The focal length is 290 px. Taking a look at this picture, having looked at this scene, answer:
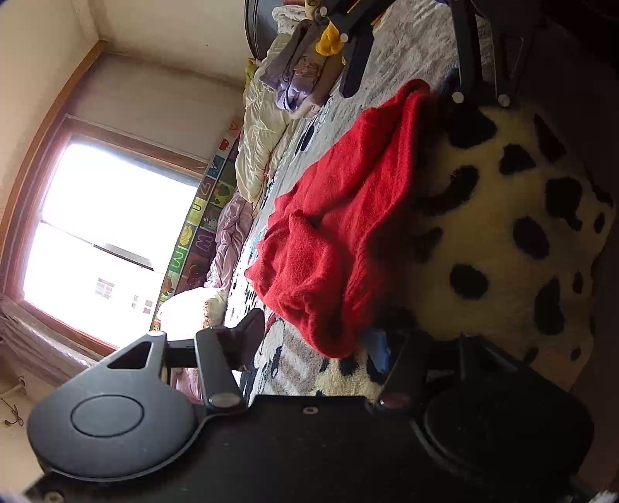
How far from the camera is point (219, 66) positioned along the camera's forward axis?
1.81 m

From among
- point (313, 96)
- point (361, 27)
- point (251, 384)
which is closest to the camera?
point (361, 27)

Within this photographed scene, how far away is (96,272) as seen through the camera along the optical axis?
5.498 feet

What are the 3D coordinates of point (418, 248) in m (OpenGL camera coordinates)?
(0.055, 0.000, -0.141)

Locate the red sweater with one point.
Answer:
[340,217]

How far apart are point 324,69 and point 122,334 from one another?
2075 millimetres

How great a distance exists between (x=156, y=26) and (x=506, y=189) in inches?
93.11

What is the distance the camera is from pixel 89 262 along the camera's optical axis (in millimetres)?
1661

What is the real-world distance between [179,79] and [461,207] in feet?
8.17

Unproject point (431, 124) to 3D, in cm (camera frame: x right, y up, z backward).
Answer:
(7.8, 8.1, -16.2)

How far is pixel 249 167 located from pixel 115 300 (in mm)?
1412

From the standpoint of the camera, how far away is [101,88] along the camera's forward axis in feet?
5.38

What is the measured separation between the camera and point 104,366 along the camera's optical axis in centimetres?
6.2

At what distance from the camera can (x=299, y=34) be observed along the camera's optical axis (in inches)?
21.65

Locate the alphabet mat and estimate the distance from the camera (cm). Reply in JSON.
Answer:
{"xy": [198, 232], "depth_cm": 183.0}

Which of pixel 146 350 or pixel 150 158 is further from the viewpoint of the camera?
pixel 150 158

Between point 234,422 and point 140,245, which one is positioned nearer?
point 234,422

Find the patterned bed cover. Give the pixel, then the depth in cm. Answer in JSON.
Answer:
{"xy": [294, 364], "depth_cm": 21.7}

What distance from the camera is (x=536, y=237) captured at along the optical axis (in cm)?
8.8

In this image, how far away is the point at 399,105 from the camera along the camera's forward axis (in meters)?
0.17
